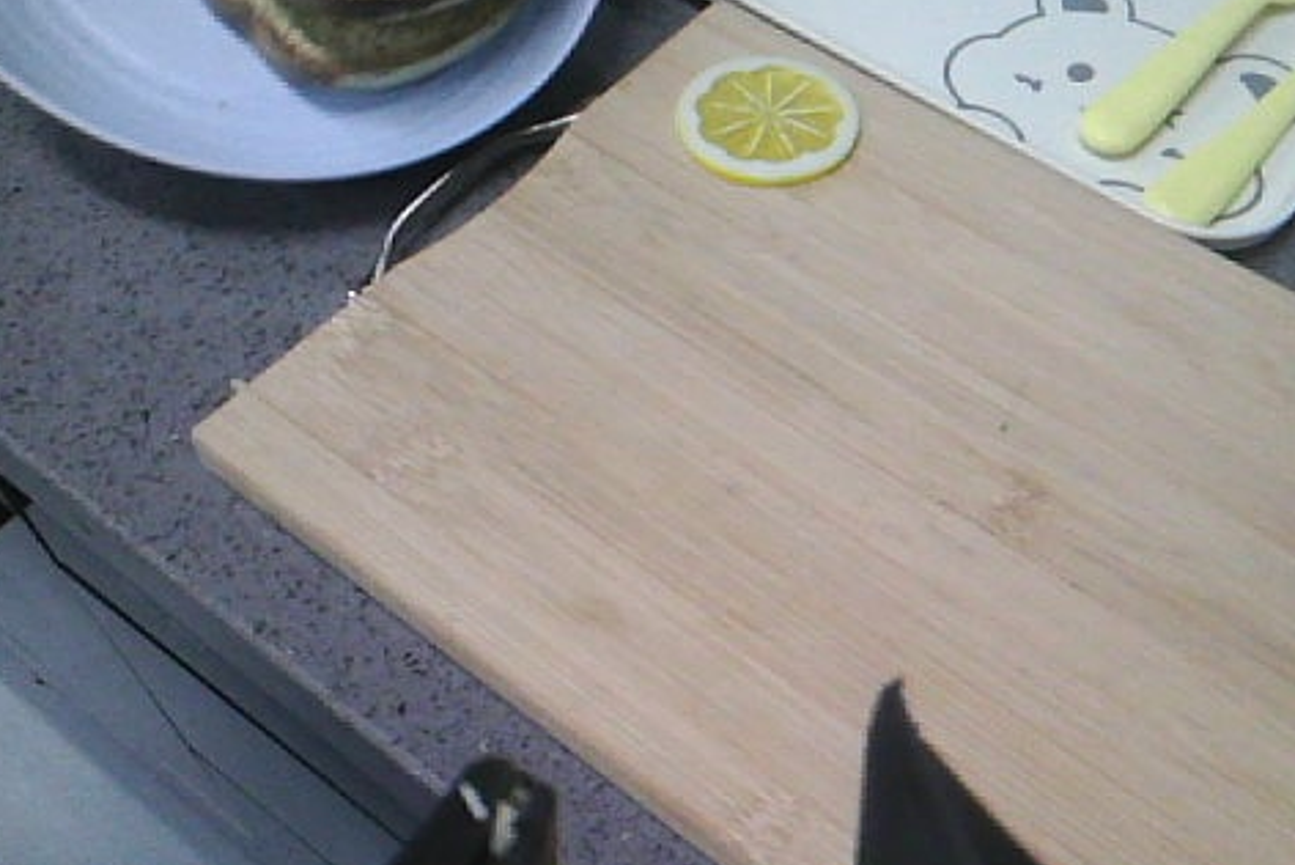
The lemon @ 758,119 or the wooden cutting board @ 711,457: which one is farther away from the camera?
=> lemon
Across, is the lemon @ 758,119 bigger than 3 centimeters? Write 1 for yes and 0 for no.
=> 1
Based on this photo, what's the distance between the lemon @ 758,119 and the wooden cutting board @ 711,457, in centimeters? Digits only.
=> 13.0
